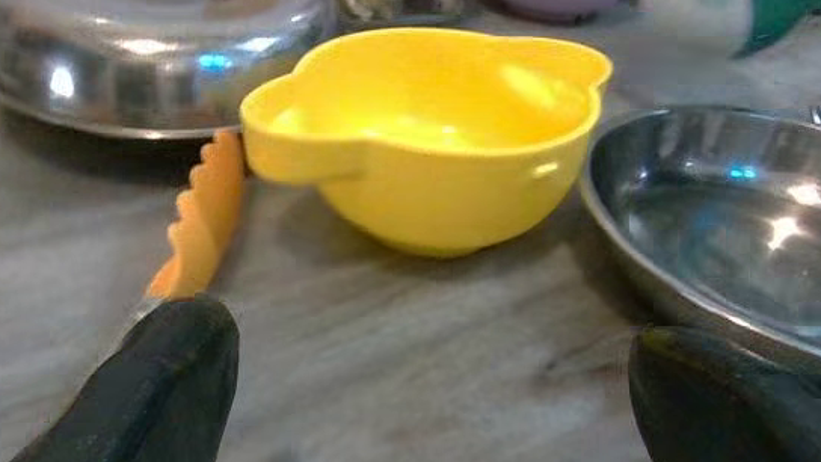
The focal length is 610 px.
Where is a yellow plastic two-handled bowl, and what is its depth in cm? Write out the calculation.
Location: (442, 169)
Opposite edges: (243, 123), (584, 156)
Span in the image = sqrt((584 - 243)^2 + (156 - 123)^2) = 343 px
Real span: about 10.8 cm
Distance = focal length * real span / span in the image = 610 * 10.8 / 343 = 19.2 cm
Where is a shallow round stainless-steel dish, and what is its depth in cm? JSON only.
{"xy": [127, 38], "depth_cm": 23.1}
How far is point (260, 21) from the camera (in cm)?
25.3
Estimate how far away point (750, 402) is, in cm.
7.2
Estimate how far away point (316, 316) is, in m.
0.20
